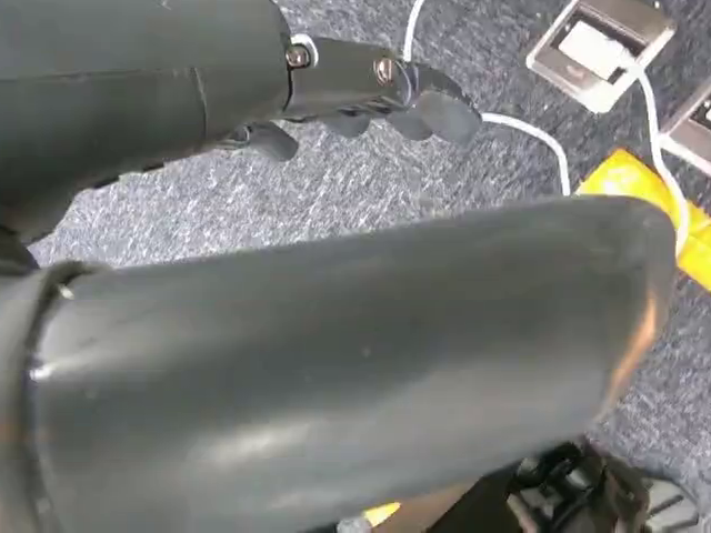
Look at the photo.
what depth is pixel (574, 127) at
~424 mm.
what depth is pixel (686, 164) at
~387 mm.
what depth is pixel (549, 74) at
~432 mm.
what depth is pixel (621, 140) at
~408 mm.
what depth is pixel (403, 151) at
~504 mm.
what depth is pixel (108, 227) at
~707 mm.
